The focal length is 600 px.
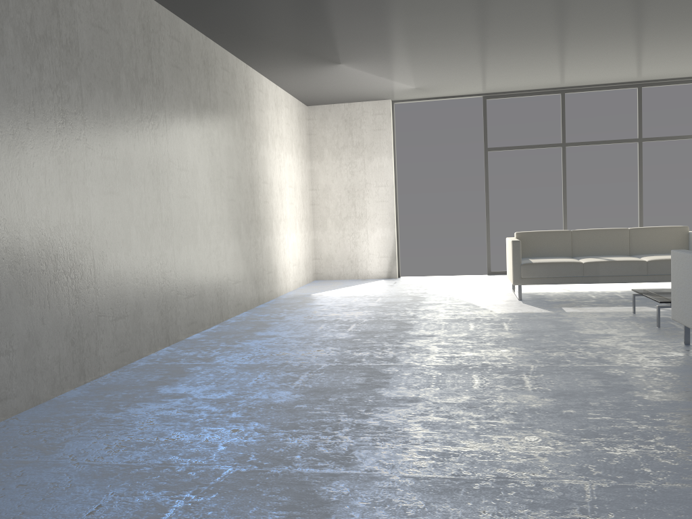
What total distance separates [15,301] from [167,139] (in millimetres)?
1919

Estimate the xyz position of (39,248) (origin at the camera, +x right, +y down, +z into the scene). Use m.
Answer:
(-1.57, -0.06, 3.07)

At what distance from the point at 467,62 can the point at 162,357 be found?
177 inches

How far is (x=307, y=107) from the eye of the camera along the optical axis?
8.55 meters

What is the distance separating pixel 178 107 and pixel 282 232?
9.00ft

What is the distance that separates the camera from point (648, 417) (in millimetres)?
2481

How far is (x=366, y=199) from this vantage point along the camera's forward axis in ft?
27.9

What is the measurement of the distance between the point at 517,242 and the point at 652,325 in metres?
1.69

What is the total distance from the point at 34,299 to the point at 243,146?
3.31m

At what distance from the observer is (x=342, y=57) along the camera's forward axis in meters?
6.06

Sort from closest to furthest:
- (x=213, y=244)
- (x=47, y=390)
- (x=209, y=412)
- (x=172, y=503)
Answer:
(x=172, y=503) < (x=209, y=412) < (x=47, y=390) < (x=213, y=244)

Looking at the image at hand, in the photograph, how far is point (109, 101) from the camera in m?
3.73

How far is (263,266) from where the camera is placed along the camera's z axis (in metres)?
6.48

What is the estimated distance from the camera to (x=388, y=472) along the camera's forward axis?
2.06 metres

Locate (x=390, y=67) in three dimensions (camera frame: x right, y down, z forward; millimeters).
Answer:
(492, -2098, 6561)

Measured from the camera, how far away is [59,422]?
2737mm

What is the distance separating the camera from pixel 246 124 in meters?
6.12

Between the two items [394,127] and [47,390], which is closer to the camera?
[47,390]

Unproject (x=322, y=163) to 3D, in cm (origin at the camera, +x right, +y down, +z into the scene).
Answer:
(-33, -137, 857)

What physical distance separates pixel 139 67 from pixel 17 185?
1.51 m

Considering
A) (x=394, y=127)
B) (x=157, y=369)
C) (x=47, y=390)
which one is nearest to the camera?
(x=47, y=390)

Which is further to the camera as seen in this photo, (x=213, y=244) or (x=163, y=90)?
(x=213, y=244)

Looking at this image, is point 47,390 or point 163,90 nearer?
point 47,390
